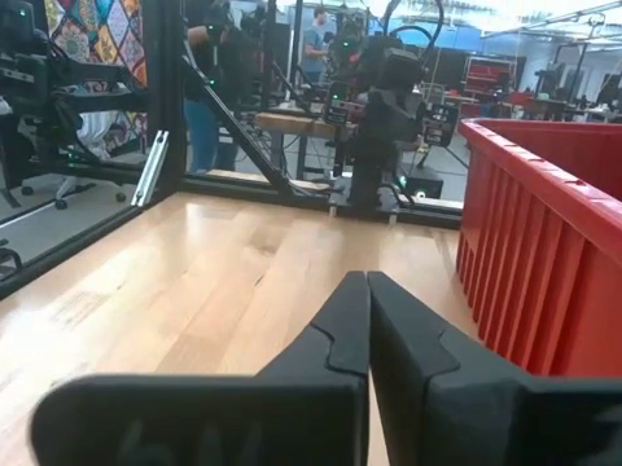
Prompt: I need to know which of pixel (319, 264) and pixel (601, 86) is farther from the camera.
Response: pixel (601, 86)

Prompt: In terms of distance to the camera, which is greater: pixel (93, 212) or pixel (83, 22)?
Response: pixel (83, 22)

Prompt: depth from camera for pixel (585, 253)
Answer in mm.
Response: around 204 mm

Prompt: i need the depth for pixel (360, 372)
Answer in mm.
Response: around 61 mm

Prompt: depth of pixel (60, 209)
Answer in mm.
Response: around 672 mm

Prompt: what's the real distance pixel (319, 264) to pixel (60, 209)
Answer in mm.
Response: around 428 mm

